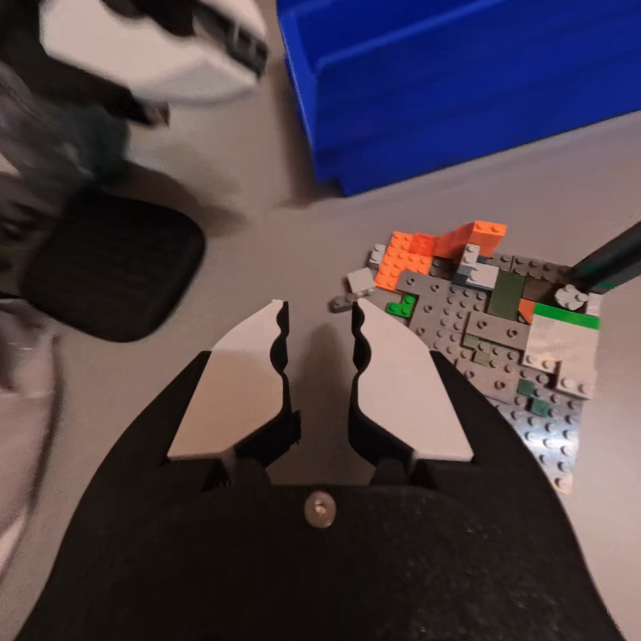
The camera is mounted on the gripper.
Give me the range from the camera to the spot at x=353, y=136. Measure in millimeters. I'd say 174 mm.
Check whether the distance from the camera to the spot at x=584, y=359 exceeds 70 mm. Yes
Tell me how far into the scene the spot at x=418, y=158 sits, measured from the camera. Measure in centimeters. Somewhere near 20.3 cm.
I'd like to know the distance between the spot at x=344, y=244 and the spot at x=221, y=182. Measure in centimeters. Straight line: 14.9 cm.
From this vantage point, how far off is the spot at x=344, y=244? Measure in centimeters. Somewhere near 21.3 cm.
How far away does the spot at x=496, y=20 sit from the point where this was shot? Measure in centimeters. Estimated at 12.9 cm.
